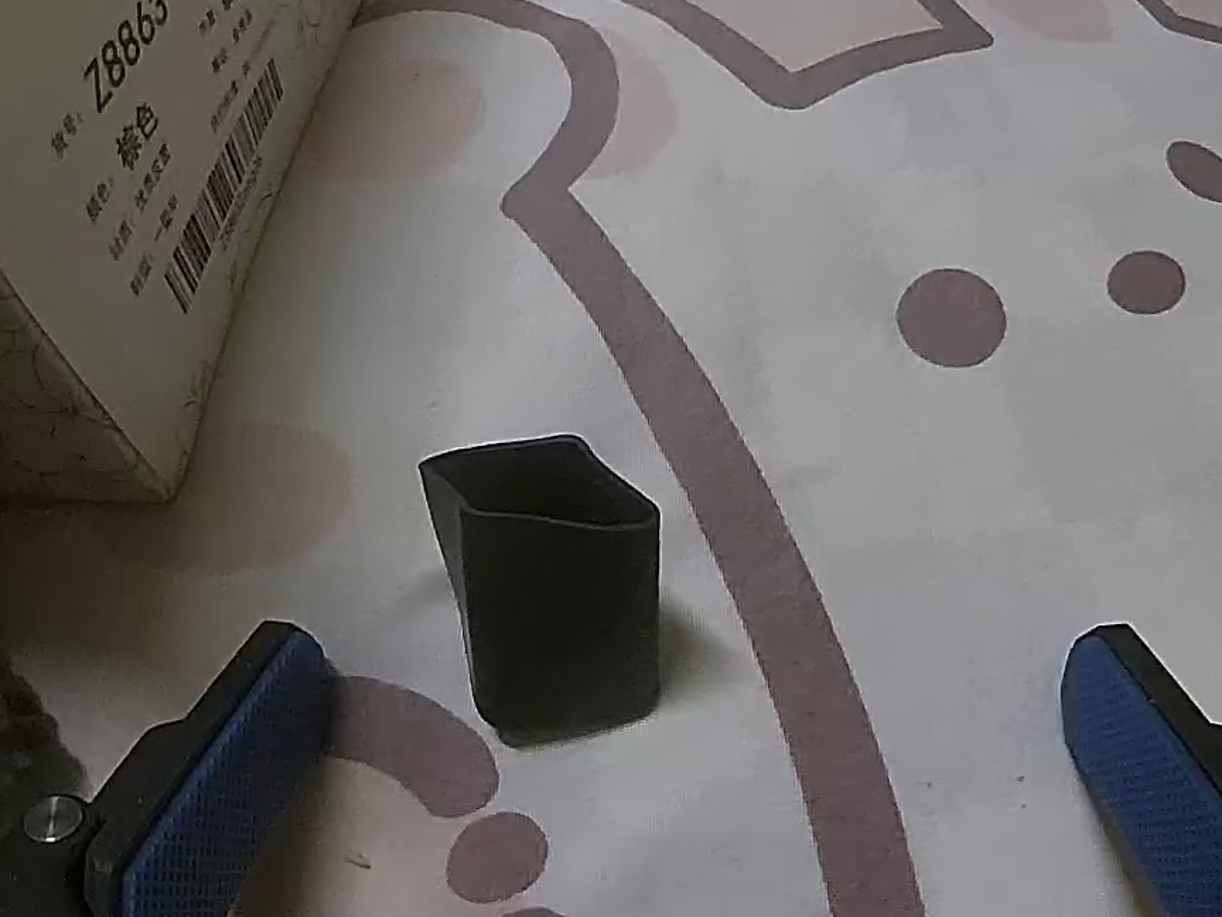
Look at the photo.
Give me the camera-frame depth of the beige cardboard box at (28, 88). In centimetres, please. 8.0 cm.
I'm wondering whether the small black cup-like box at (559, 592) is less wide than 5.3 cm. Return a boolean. True
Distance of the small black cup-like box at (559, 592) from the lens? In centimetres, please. 9.7 cm.
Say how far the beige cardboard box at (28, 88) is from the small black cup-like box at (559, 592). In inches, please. 3.6 in.
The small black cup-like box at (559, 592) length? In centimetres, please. 3.8 cm.
